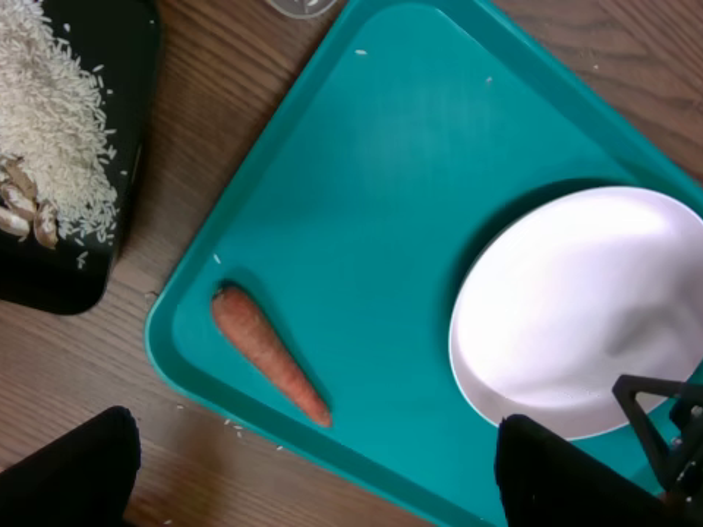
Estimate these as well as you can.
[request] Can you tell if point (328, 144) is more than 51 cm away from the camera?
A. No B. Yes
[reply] A.
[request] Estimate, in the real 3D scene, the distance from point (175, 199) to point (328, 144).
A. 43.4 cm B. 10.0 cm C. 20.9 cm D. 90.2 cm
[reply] B.
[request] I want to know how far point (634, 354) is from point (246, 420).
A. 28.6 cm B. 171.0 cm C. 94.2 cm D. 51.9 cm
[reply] A.
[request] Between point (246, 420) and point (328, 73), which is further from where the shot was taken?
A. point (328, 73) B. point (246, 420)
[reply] B.
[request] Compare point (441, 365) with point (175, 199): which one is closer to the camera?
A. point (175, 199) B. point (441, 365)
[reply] A.
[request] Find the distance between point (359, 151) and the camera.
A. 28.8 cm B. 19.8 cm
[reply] A.
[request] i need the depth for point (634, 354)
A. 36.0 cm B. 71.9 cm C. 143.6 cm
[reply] A.
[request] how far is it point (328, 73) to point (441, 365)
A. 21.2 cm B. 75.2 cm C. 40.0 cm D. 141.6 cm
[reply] A.
